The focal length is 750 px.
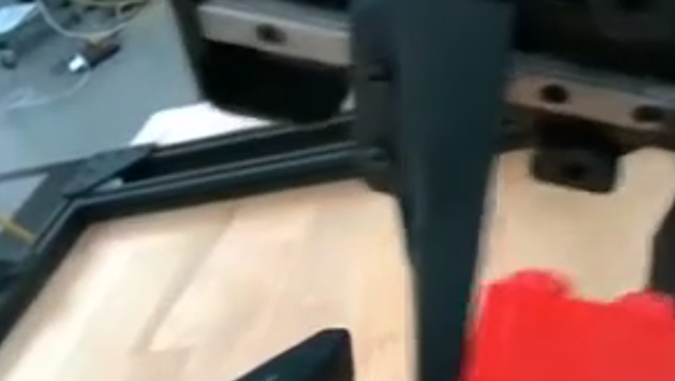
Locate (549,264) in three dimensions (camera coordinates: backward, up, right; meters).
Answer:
(-0.414, -0.042, 0.121)

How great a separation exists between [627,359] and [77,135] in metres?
3.382

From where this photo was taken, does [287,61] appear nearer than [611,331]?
No

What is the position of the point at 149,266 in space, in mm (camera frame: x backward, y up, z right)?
(-566, -56, -130)

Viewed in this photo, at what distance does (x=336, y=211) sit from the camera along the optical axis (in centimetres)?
53.9

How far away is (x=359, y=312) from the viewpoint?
44.1cm

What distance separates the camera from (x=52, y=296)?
0.580m

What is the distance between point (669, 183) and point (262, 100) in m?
0.333

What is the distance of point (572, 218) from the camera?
1.441ft

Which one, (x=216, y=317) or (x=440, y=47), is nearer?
(x=440, y=47)

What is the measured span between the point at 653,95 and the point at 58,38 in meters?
4.590

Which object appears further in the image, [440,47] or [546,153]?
[546,153]

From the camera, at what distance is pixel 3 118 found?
377.9cm

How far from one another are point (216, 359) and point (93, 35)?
4095mm

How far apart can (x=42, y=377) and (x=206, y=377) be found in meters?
0.123

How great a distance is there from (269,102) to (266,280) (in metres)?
0.331

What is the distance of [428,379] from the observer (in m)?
0.124

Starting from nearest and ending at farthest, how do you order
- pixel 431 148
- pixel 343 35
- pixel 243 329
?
1. pixel 431 148
2. pixel 343 35
3. pixel 243 329

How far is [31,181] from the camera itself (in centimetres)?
306.8

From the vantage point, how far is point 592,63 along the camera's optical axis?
155mm

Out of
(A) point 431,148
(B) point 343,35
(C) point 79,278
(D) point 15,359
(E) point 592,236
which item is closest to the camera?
(A) point 431,148

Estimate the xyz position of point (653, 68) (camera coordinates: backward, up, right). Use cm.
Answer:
(-15.1, 2.6, 6.7)

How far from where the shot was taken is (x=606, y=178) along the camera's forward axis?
0.167 metres
